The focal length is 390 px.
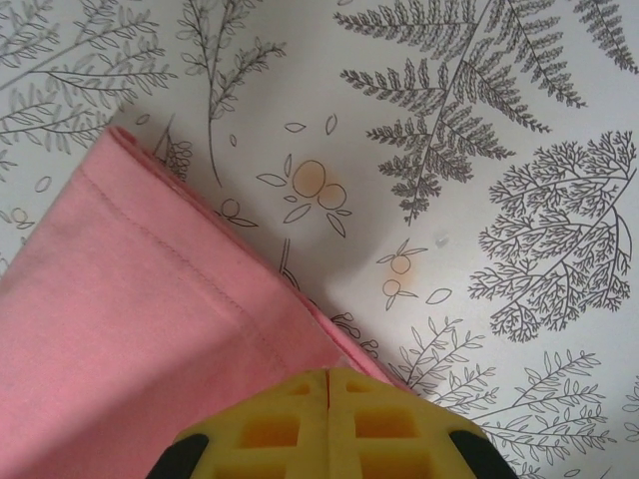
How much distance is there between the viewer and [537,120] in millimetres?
124

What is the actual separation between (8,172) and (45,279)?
43 mm

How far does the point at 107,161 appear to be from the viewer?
0.134 metres

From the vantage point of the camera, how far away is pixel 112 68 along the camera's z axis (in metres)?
0.135

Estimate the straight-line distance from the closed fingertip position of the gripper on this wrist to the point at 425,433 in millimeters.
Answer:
34

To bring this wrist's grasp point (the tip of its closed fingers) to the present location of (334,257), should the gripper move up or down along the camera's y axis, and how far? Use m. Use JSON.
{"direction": "up", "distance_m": 0.029}

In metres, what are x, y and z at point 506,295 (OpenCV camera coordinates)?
(0.064, 0.020, 0.134)

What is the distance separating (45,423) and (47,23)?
0.153 metres

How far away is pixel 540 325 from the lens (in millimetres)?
134

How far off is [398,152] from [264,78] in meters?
0.052

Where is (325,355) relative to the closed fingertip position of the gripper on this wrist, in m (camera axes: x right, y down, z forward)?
(0.000, 0.006, 0.045)

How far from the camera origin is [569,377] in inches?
5.37

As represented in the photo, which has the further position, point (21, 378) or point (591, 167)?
point (21, 378)

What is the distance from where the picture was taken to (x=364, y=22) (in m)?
0.125

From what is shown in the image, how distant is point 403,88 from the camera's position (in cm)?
12.7

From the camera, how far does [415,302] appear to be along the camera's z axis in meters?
0.138

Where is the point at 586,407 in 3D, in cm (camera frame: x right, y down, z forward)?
(9.4, 6.0, 13.8)

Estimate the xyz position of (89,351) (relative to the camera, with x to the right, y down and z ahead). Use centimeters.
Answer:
(-9.0, 4.3, 14.8)

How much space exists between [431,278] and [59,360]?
14.5 cm

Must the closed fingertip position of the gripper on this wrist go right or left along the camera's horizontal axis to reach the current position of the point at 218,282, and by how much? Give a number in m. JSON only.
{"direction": "left", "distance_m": 0.038}

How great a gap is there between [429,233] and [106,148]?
0.377 feet

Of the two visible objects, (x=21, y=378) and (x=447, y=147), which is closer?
(x=447, y=147)

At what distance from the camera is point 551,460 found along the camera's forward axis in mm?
142

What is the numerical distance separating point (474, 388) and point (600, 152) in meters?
0.091

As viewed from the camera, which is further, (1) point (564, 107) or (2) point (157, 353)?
(2) point (157, 353)
